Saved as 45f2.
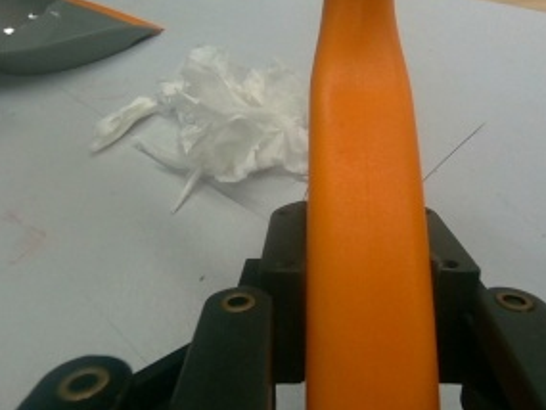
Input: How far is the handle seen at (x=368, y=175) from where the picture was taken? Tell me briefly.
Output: 7.8 cm or so.
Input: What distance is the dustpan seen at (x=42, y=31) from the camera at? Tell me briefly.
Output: 45.9 cm or so.
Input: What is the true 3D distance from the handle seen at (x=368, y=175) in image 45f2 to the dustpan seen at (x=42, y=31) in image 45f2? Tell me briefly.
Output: About 49.0 cm, straight-line.
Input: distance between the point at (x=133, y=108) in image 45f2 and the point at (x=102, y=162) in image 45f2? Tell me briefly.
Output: About 4.9 cm, straight-line.
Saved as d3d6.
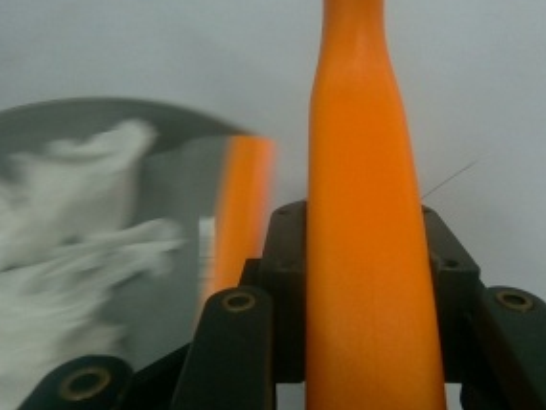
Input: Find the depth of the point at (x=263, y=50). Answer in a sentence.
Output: Its depth is about 21.1 cm.
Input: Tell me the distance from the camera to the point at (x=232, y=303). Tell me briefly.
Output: Depth: 7.5 cm.
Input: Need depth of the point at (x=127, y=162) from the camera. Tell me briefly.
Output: Close to 18.1 cm.
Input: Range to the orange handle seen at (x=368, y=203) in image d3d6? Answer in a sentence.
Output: I'd estimate 8.2 cm.
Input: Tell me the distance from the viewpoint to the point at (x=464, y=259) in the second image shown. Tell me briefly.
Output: Roughly 7.8 cm.
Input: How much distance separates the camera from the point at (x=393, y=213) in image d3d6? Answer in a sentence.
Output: It's 8.0 cm away.
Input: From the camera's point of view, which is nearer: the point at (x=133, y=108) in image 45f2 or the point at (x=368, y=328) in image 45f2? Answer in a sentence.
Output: I'd say the point at (x=368, y=328) in image 45f2.
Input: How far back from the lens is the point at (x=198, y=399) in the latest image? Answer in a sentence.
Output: Its depth is about 5.2 cm.
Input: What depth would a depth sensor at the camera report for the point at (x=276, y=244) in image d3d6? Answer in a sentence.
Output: The camera is 8.8 cm from the point at (x=276, y=244) in image d3d6.
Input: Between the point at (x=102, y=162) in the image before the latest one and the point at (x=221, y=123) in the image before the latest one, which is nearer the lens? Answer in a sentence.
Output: That would be the point at (x=221, y=123) in the image before the latest one.
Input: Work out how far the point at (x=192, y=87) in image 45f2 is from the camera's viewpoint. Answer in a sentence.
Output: I'd estimate 27.1 cm.
